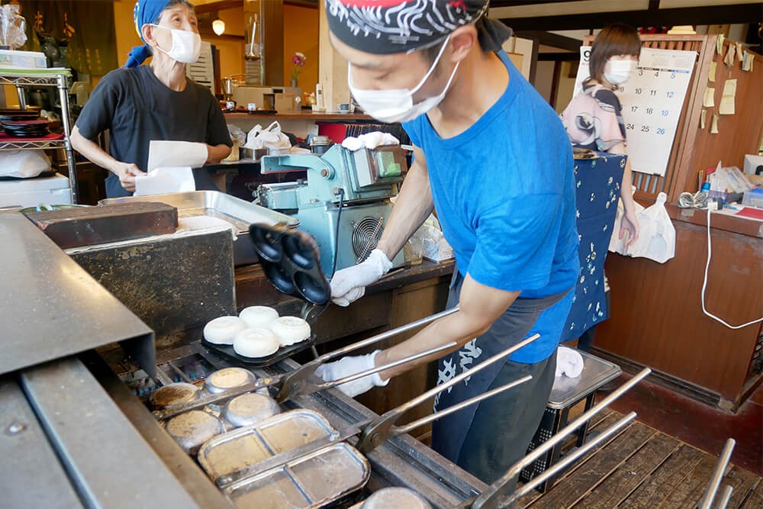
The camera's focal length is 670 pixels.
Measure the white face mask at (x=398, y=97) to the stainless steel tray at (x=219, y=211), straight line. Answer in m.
0.67 m.
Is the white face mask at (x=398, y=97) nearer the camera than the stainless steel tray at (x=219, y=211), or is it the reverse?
The white face mask.
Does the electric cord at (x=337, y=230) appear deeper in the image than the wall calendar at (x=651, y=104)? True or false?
False.
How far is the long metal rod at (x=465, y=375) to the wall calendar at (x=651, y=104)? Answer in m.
1.92 m.
